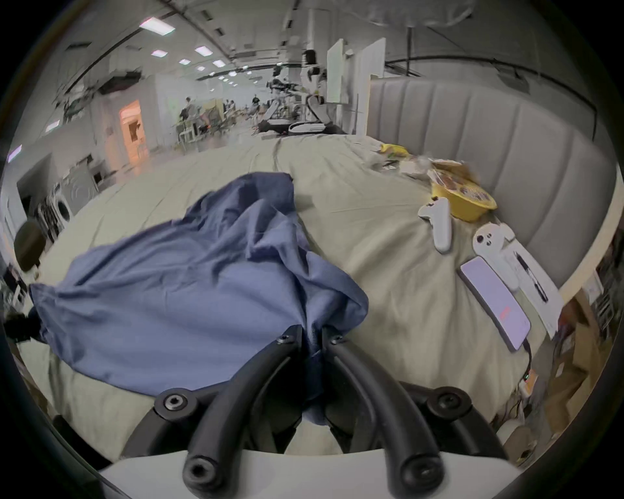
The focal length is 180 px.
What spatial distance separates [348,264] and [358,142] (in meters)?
0.725

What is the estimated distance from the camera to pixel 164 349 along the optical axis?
12.8cm

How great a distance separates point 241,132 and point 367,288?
18.326 ft

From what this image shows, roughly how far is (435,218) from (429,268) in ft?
0.355

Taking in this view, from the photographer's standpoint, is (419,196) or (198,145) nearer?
(419,196)

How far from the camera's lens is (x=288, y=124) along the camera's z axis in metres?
3.126

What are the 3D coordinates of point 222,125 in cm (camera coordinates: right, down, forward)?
(-285.2, -396.1, 456.1)

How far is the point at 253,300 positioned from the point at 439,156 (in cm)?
67.0

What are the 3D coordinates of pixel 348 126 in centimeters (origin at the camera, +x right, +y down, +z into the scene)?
(72.9, -247.5, 311.8)

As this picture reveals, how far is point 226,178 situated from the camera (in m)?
0.433

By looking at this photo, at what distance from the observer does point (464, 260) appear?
0.230 metres

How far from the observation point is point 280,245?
16.8 centimetres

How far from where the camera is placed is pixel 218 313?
156 mm

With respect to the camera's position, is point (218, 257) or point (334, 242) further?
point (334, 242)

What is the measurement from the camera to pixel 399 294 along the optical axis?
7.65 inches

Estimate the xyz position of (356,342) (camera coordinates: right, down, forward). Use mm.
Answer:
(42, 88, 157)

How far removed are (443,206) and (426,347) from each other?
0.803 feet

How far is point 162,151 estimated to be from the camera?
13.182 feet

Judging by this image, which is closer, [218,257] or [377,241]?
[218,257]

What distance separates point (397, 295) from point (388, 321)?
3.7 cm

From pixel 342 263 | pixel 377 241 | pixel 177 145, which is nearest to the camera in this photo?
pixel 342 263

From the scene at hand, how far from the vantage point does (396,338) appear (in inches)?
6.19

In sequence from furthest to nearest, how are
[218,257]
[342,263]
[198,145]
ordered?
1. [198,145]
2. [342,263]
3. [218,257]
